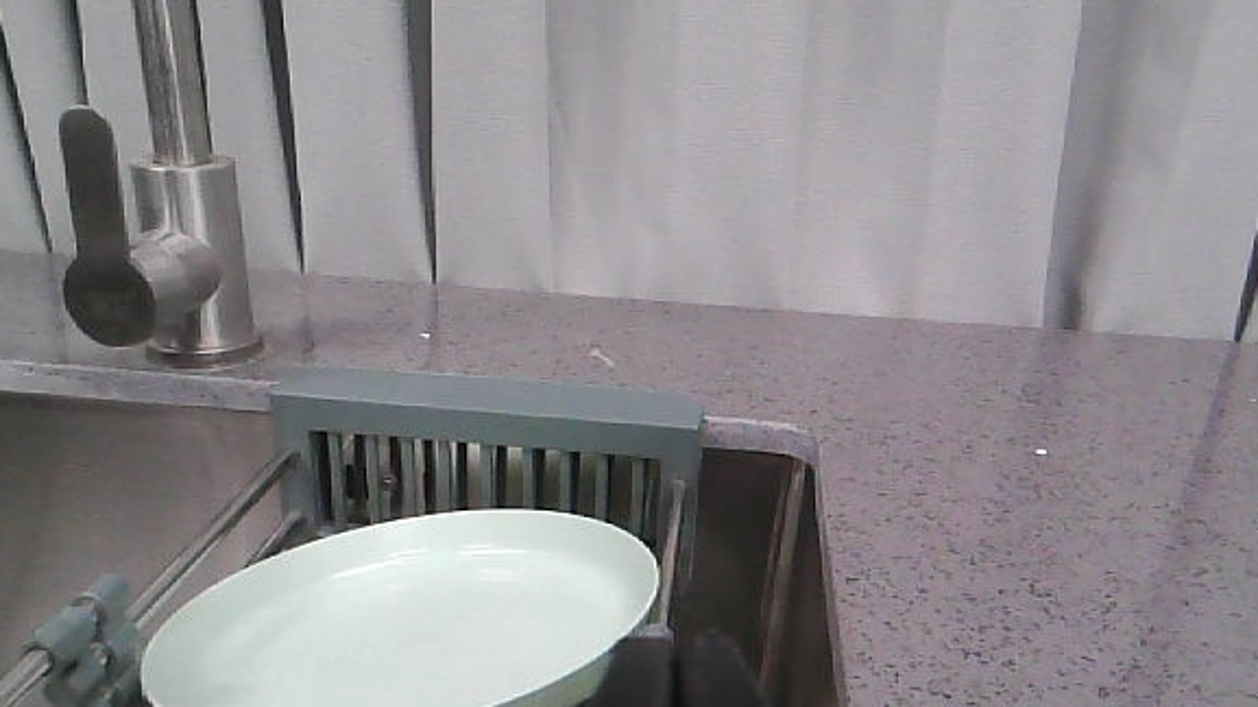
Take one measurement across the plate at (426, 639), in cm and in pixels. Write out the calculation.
Physical span ≈ 17.1 cm
Endpoints: (144, 693), (651, 597)
Span in the image = √((651 - 144)² + (693 - 597)²) = 516 px
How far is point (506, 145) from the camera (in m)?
0.623
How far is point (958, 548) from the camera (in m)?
0.391
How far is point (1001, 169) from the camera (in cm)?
60.7
